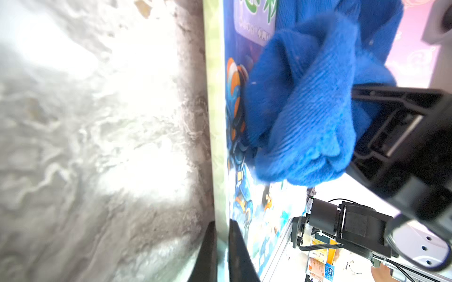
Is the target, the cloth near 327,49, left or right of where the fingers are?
Right.

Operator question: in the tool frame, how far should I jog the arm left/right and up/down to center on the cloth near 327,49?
Right by 1.7 inches / up by 3.5 inches.

